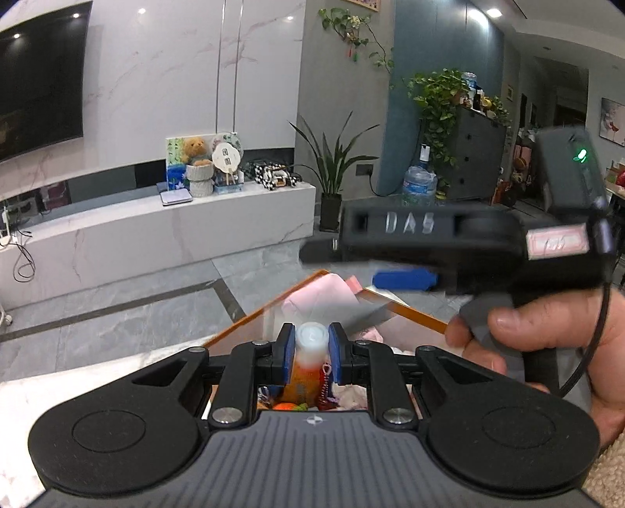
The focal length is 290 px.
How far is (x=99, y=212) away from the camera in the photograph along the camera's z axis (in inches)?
44.41

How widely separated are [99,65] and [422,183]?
2.17 metres

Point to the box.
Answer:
(272, 302)

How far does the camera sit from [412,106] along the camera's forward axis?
2037mm

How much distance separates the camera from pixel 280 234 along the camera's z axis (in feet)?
5.23

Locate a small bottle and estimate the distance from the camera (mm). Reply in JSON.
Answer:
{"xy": [311, 347], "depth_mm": 142}

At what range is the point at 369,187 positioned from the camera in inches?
85.87

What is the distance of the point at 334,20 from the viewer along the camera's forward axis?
1380mm

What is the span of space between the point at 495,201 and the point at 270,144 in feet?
8.94

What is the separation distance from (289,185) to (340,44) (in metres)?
1.02

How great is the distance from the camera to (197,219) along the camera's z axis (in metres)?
1.29

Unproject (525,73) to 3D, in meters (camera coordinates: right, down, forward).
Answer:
(3.288, -2.907, 2.886)

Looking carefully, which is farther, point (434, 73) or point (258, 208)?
point (434, 73)

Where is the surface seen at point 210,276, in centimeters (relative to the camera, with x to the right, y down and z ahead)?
(-47.3, 7.2, 127.9)

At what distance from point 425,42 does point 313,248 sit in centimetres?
259.0

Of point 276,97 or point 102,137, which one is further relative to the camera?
point 276,97

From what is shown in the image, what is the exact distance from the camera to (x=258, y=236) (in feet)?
4.98

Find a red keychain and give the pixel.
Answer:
(326,386)

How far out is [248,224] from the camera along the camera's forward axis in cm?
145.2

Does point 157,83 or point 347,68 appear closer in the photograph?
point 157,83
